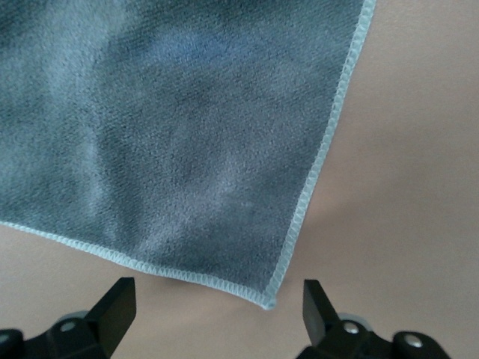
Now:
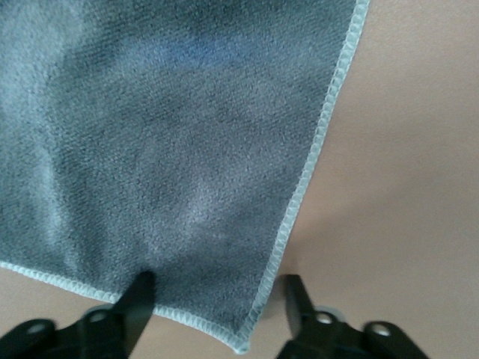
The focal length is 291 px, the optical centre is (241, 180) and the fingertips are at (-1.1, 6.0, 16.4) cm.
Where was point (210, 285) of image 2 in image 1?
[235, 250]
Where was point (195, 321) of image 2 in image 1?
[223, 284]
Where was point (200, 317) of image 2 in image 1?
[227, 280]
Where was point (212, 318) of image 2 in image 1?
[238, 281]
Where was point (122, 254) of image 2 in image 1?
[155, 225]
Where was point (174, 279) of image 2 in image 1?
[203, 246]
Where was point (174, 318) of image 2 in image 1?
[202, 283]
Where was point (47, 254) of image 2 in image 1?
[88, 226]
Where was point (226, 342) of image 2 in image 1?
[253, 301]
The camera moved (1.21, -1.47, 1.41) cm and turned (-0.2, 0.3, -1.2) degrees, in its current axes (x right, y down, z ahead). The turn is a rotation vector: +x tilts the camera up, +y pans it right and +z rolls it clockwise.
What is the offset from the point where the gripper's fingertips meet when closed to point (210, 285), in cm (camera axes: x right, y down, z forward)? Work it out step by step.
In image 1: (235, 250)
Lens distortion: small
With the camera's turn undone = (235, 250) rotated by (0.2, -0.3, 1.2) degrees = (232, 249)
Parallax in y = 249 - 285 = -36 px
Pixels from centre = 249 - 180 = 69 px
Depth = (focal length * move down - pixels from centre * move ahead) / parallax = (291 * (-1.47) - 69 * 1.41) / (-36) = (-427.77 - 97.29) / (-36) = -525.06 / (-36) = 14.6 cm
Right of the camera = (x - centre x) * depth / focal length = (210 - 241) * 14.6 / 291 = -1.6 cm
Down from the camera = (y - centre y) * depth / focal length = (285 - 180) * 14.6 / 291 = 5.3 cm
From the fingertips = (right, down, depth) - fingertips = (-1.6, 5.3, 14.6) - (-1.1, 6.0, 16.4) = (-0.5, -0.7, -1.8) cm
Between the fingers? yes
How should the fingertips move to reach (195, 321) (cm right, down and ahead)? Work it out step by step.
In image 1: (223, 284)
Lens distortion: small
With the camera's turn undone = (223, 284) rotated by (0.2, -0.3, 1.2) degrees = (219, 282)
Parallax in y = 282 - 321 = -39 px
Pixels from centre = 282 - 180 = 102 px
Depth = (focal length * move down - pixels from centre * move ahead) / parallax = (291 * (-1.47) - 102 * 1.41) / (-39) = (-427.77 - 143.82) / (-39) = -571.59 / (-39) = 14.7 cm
Right of the camera = (x - centre x) * depth / focal length = (195 - 241) * 14.7 / 291 = -2.3 cm
Down from the camera = (y - centre y) * depth / focal length = (321 - 180) * 14.7 / 291 = 7.1 cm
From the fingertips = (right, down, depth) - fingertips = (-2.3, 7.1, 14.7) - (-1.1, 6.0, 16.4) = (-1.2, 1.1, -1.7) cm
Between the fingers? yes
